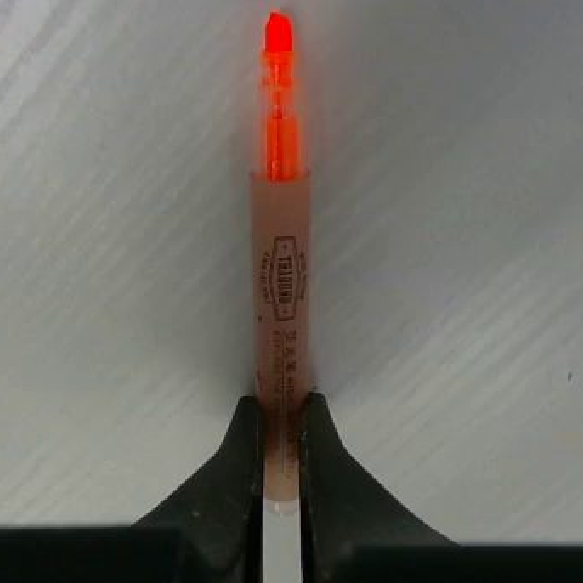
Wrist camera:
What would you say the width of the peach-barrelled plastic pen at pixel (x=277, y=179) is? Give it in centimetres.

Roughly 1.0 centimetres.

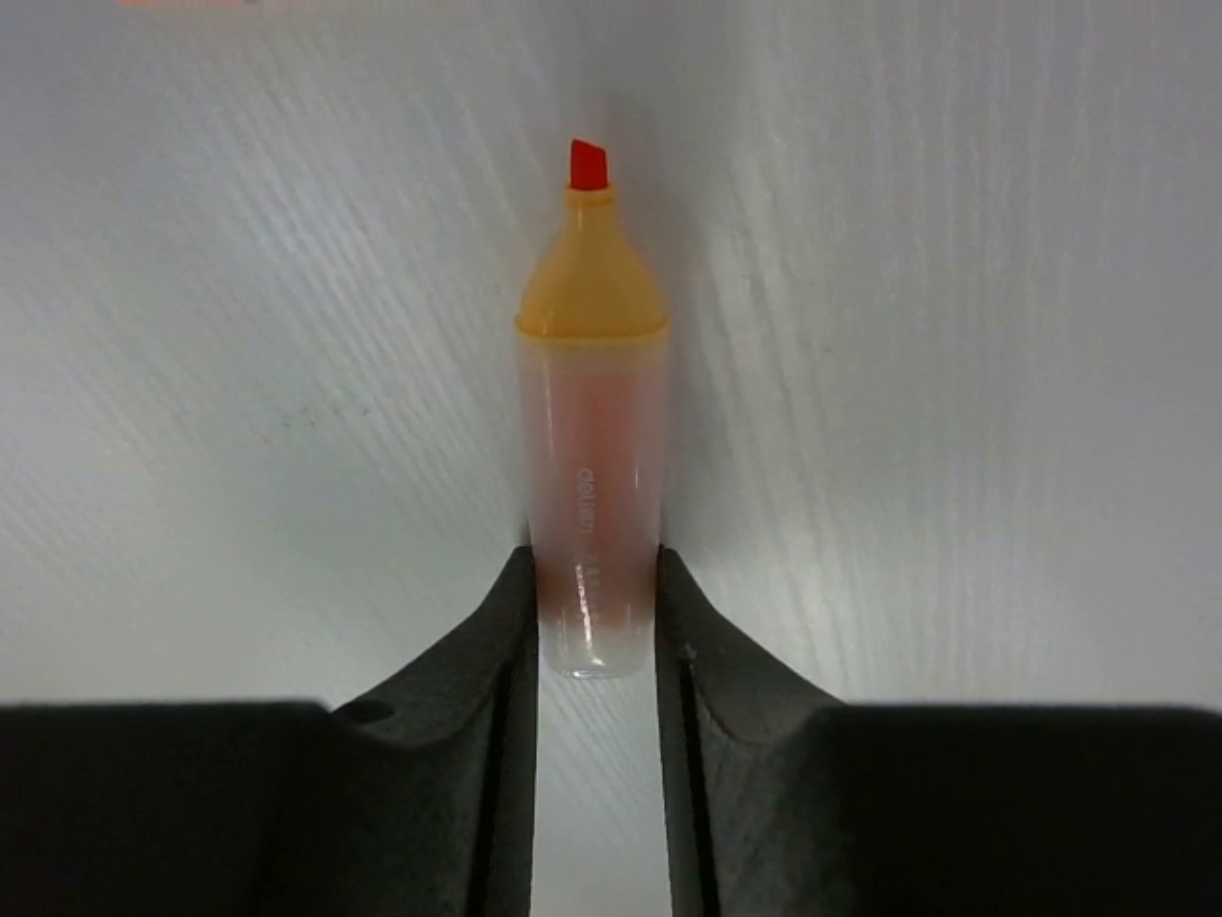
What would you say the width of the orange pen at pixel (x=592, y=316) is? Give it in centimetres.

Roughly 2.4 centimetres.

